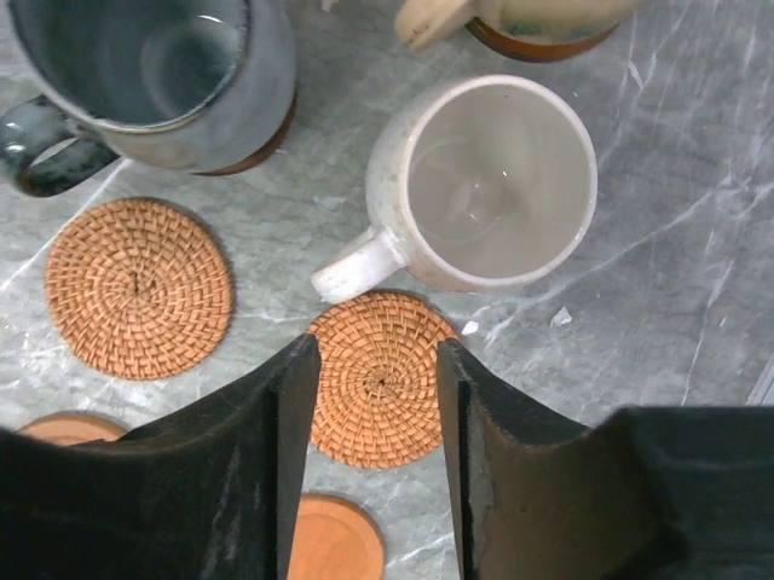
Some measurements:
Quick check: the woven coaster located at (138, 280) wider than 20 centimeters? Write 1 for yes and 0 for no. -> 0
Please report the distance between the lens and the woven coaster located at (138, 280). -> 25.5 centimeters
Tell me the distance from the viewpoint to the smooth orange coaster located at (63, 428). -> 26.1 centimeters
